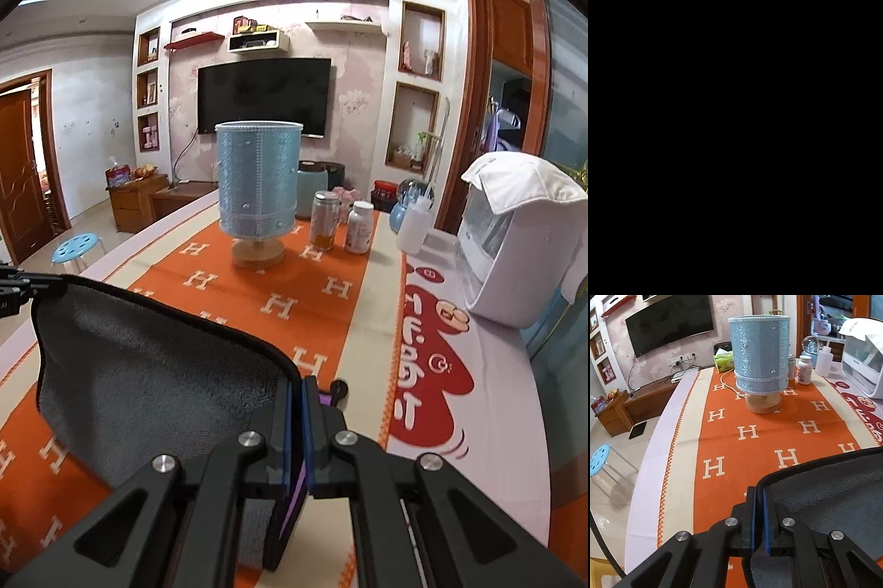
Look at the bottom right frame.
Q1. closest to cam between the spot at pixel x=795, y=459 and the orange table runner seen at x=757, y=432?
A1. I'd say the spot at pixel x=795, y=459.

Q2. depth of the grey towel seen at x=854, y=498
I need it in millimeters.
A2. That's 123 millimeters.

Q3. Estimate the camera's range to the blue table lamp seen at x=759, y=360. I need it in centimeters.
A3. That's 29.1 centimeters.

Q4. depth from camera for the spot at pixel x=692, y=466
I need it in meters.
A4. It's 0.325 meters away.

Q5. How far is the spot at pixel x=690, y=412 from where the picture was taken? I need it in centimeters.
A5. About 47.1 centimeters from the camera.

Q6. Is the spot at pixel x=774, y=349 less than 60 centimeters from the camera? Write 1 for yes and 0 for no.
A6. 1

